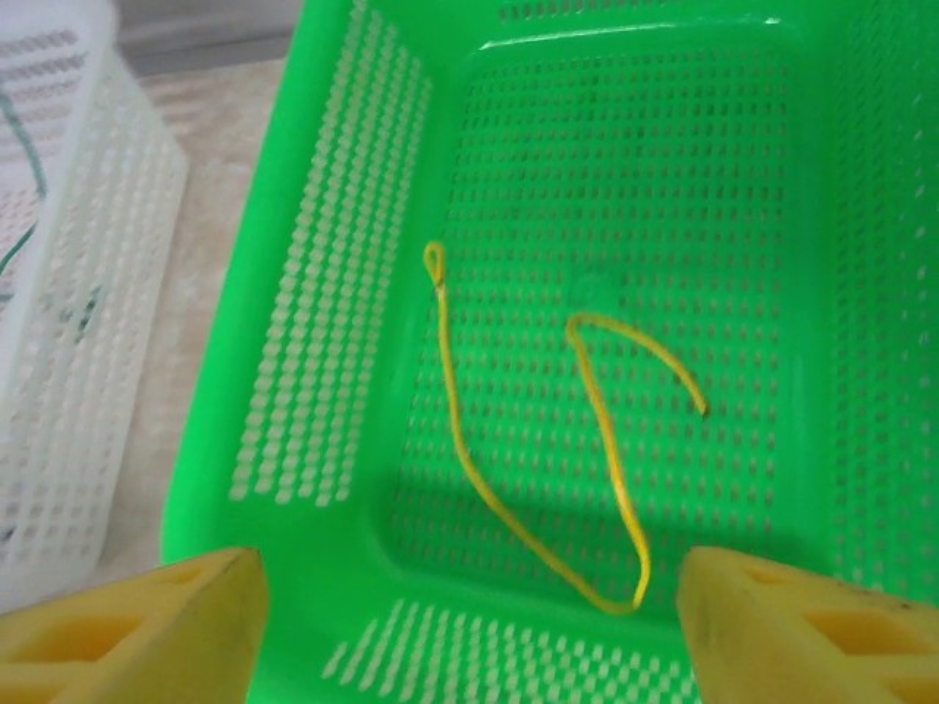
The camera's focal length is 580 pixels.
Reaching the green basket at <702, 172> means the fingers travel 0.11 m right, 0.03 m up and 0.22 m forward.
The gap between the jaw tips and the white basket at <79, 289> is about 0.28 m.
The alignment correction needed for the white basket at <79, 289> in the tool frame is 0.19 m left and 0.02 m down.
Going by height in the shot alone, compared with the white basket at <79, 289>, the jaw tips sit lower.
